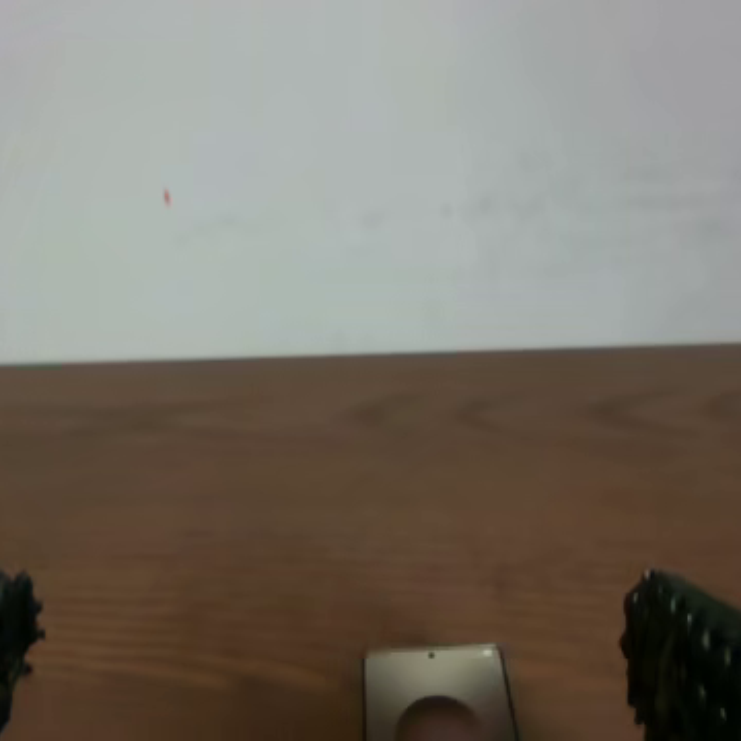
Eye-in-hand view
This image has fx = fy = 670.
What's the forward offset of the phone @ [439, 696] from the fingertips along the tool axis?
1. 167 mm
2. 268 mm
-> 1
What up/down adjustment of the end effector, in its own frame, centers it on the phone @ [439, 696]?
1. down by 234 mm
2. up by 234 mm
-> 1
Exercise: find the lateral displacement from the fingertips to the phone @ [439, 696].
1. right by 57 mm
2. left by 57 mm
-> 1
